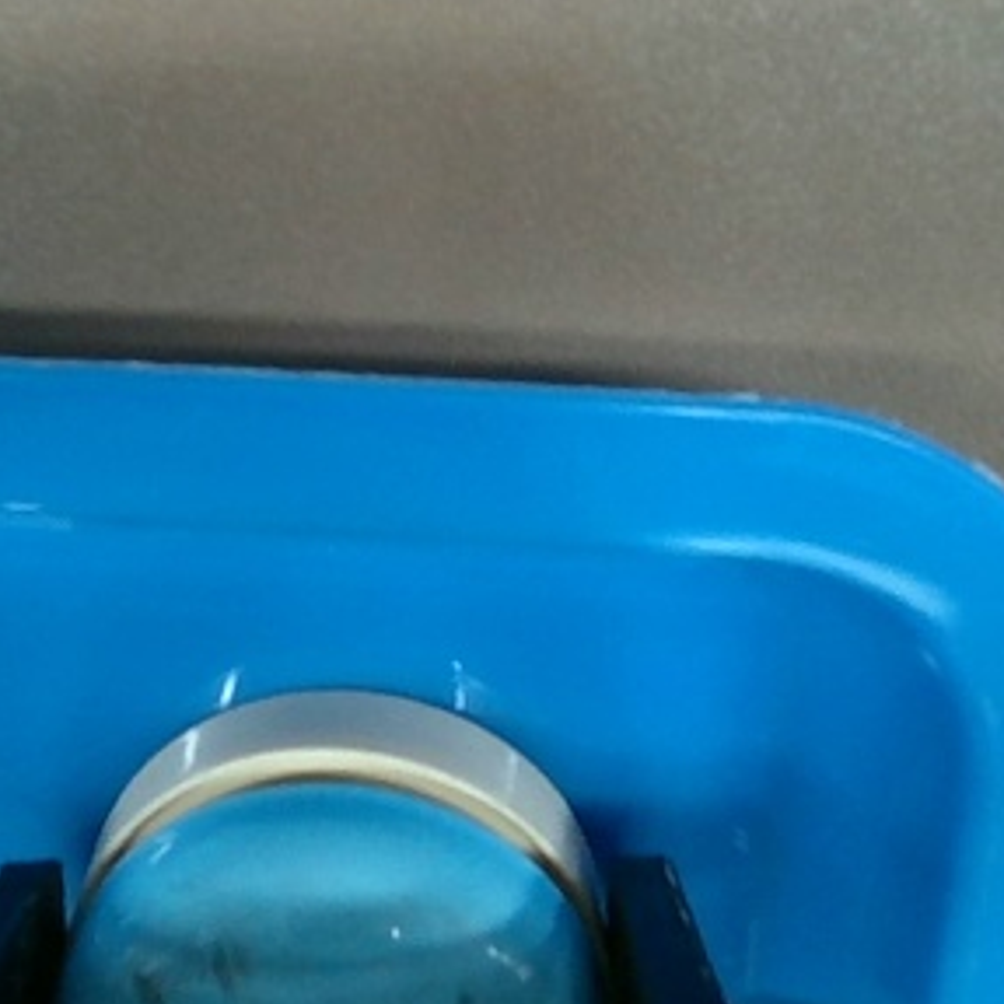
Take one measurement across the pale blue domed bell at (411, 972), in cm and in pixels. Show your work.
Real size ≈ 5.4 cm
Edge pixels: (64, 972), (606, 972)
Size in the image = 606 − 64 = 542 px
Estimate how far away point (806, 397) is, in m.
0.146
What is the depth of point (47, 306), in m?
0.145
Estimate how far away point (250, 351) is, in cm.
14.6
